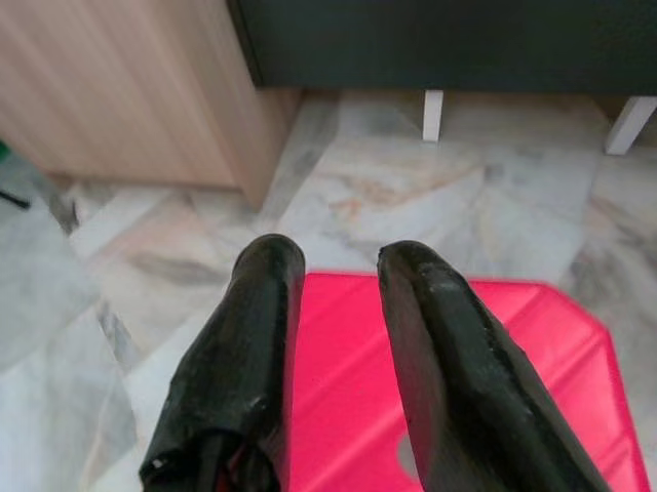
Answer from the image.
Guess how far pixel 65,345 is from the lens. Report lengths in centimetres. 85.2
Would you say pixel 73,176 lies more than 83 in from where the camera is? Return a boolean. false
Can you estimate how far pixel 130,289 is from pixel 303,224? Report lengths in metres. 0.400
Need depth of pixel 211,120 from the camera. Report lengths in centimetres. 74.4
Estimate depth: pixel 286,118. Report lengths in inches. 41.1
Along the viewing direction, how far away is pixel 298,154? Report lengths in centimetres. 104.9
